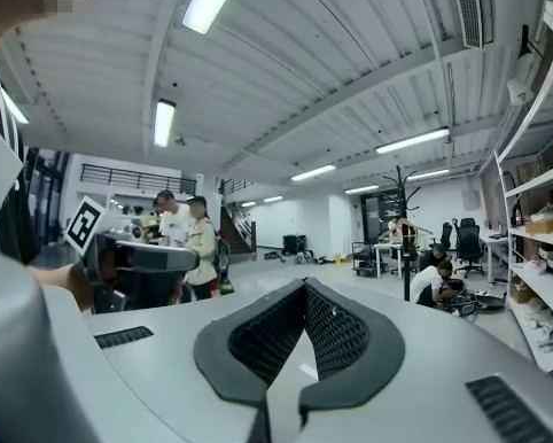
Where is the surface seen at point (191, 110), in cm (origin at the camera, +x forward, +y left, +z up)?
(215.2, 132.0, 157.5)

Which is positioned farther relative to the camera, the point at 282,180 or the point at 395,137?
the point at 282,180

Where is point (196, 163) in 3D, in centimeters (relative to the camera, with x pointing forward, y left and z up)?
(416.8, 208.9, 143.3)

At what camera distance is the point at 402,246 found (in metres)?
3.149

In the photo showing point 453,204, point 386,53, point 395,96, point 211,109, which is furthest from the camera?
point 453,204

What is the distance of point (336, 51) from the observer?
3.650 ft

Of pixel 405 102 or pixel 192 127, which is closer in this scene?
pixel 405 102

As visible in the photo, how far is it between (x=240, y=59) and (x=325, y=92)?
1.088m

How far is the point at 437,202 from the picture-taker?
4.159 meters

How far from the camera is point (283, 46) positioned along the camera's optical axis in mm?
1138

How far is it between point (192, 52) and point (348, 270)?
5263 mm

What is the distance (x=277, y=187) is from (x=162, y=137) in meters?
4.029

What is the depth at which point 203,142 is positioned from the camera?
10.474ft

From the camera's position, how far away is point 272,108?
2149 mm

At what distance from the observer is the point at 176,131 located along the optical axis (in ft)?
8.974

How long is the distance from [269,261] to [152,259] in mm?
5628

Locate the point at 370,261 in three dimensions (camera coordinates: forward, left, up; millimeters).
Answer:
(3734, -2184, -998)

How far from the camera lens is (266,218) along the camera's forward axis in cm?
676.5

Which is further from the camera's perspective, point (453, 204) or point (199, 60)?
point (453, 204)

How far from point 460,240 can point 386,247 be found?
1.730m

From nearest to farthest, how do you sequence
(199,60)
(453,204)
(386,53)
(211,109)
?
(386,53) → (199,60) → (211,109) → (453,204)

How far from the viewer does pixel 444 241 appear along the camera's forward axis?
3692mm

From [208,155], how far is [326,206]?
12.263ft
